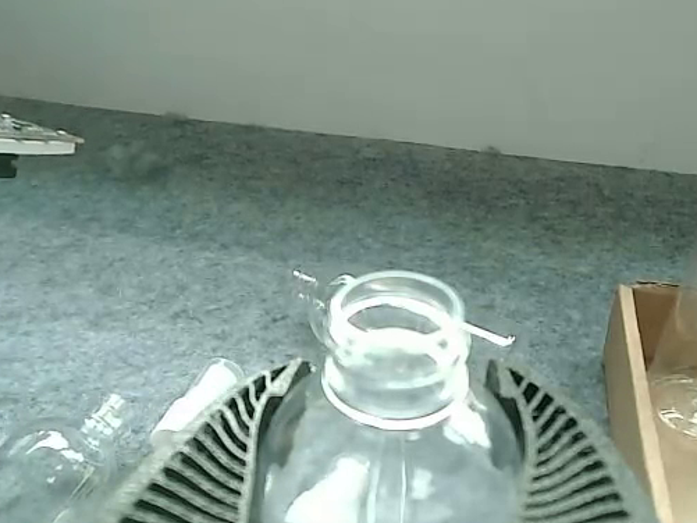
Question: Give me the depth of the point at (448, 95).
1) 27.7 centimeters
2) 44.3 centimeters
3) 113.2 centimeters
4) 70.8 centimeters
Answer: 2)

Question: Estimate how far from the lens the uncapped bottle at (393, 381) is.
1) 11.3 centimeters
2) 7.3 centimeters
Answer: 1)

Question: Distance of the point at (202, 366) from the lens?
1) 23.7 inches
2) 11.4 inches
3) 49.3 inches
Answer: 2)

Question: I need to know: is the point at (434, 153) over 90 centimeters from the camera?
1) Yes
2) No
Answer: 2)

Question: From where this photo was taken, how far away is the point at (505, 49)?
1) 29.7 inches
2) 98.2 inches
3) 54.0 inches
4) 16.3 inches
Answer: 4)

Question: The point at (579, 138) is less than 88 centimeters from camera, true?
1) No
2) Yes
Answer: 2)

